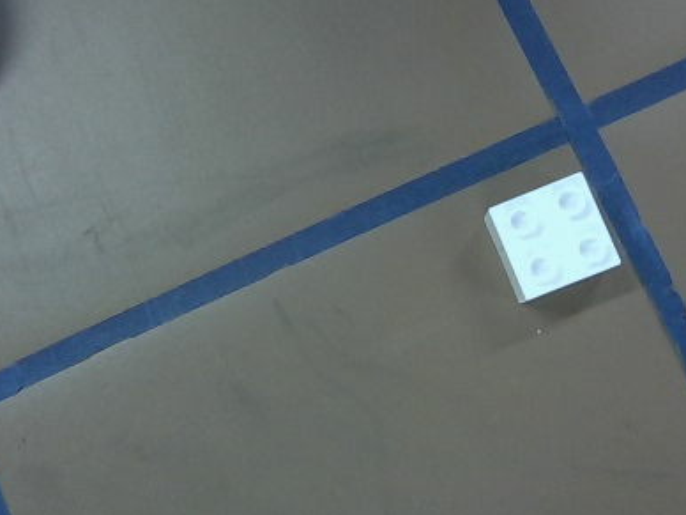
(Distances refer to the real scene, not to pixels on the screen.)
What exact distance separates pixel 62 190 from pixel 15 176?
0.02 m

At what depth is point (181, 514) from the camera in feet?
0.91

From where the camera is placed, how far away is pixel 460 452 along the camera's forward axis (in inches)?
10.64

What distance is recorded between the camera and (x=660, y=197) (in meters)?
0.28

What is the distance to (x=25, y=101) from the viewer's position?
0.982ft

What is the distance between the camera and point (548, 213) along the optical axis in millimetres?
258

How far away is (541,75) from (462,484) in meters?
0.14

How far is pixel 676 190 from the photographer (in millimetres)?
274

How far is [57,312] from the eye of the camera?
0.29m

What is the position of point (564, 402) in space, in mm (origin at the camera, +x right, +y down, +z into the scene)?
(72, 47, 269)

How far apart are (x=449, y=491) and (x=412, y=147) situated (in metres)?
0.12

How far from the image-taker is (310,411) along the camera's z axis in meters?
0.28

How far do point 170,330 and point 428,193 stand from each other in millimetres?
101

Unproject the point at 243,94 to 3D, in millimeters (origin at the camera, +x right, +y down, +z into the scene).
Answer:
(-35, -58, 292)

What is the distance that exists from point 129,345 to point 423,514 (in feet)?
0.38

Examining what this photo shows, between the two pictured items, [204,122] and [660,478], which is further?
[204,122]

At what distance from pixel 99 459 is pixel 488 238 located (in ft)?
0.50

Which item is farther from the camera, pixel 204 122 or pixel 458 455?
pixel 204 122

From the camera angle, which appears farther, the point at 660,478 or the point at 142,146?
the point at 142,146

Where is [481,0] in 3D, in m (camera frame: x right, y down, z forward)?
(0.048, -0.089, 0.289)

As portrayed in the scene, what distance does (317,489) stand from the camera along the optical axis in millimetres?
273
